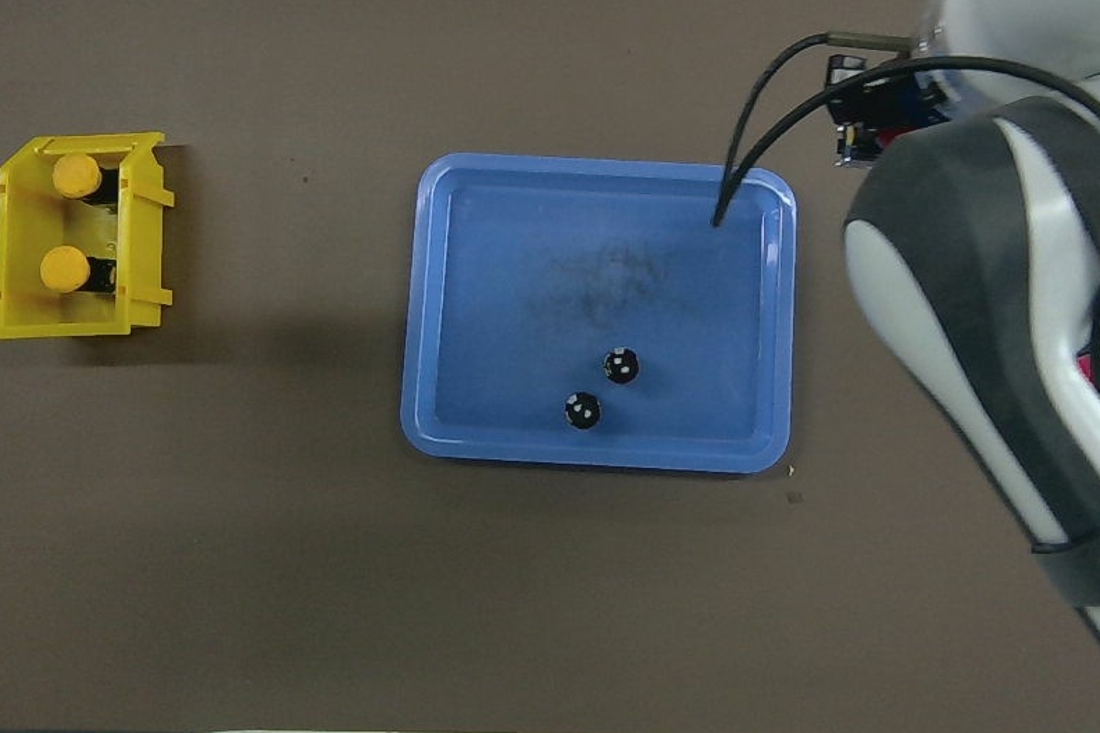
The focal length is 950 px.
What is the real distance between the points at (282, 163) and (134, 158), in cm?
12.2
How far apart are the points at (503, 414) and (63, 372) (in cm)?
39.3
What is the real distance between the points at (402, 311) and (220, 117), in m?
0.25
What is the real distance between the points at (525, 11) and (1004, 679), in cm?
72.6
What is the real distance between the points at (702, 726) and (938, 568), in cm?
24.4
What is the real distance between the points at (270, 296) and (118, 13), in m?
0.30
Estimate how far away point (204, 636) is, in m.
0.81
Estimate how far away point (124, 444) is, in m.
0.84
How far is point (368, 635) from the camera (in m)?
0.82
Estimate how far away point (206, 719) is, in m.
0.81
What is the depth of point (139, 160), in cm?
80.1
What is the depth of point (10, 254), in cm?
78.5
